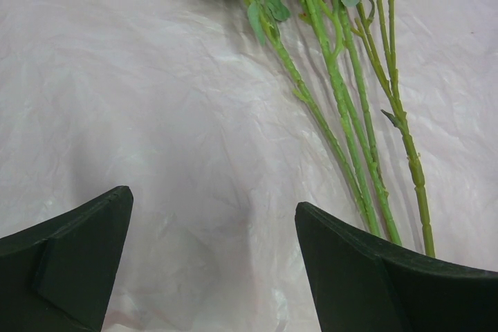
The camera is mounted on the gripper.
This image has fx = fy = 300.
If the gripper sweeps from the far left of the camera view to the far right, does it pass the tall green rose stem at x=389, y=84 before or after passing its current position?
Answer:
after
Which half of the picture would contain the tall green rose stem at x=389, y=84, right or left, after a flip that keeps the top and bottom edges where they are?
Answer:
left
